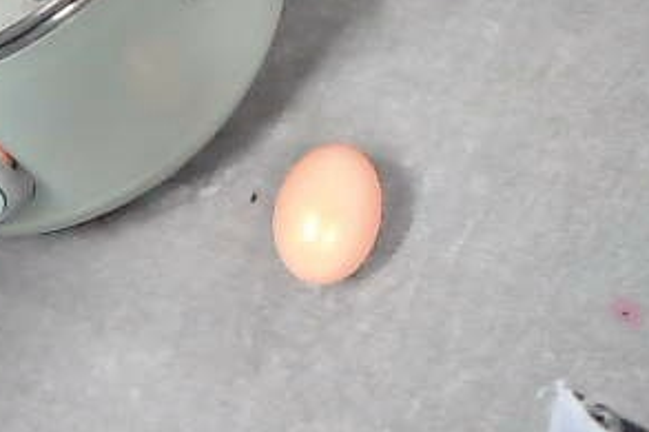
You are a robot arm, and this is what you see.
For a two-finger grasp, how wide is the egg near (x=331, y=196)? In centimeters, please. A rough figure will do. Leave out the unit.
4
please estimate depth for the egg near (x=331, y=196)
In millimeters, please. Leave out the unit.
388
